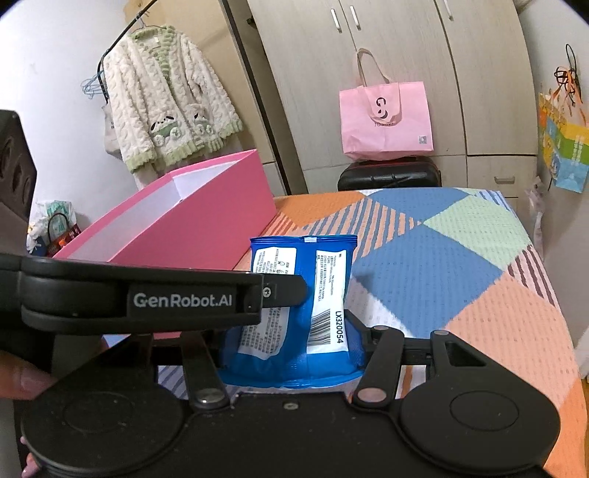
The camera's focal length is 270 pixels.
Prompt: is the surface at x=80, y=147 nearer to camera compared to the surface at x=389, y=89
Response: Nope

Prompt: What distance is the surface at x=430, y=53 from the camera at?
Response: 68 centimetres

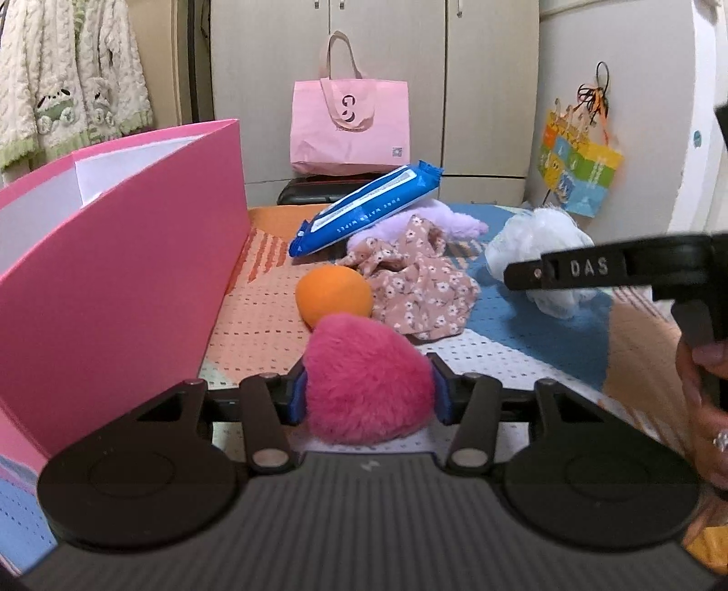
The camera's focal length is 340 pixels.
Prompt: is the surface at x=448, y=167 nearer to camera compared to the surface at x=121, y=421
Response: Nope

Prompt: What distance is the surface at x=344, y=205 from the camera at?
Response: 28 centimetres

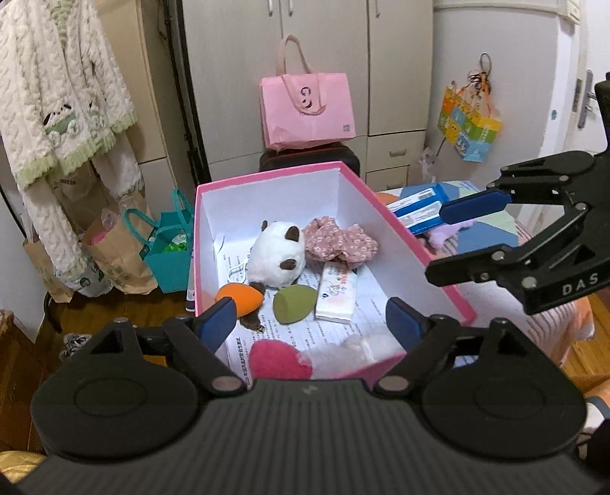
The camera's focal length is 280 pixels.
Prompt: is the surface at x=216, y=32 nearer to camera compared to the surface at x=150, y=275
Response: Yep

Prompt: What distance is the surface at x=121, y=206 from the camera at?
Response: 93 centimetres

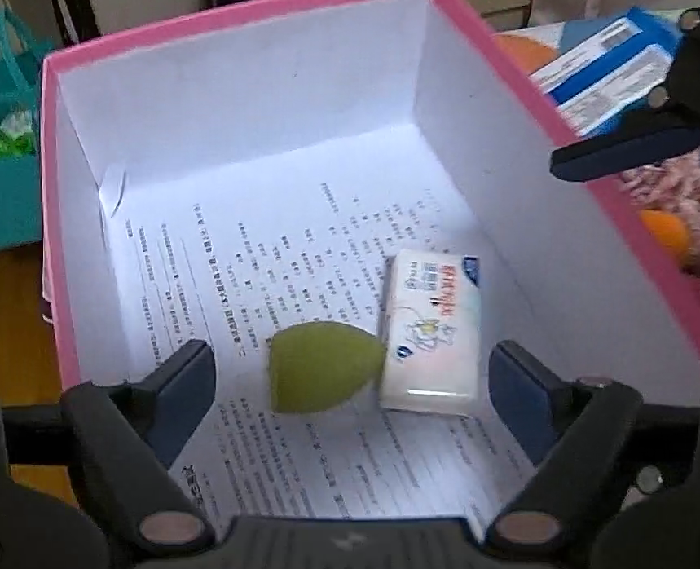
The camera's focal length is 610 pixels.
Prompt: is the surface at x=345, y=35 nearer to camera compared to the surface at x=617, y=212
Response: Nope

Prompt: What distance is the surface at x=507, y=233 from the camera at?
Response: 31 centimetres

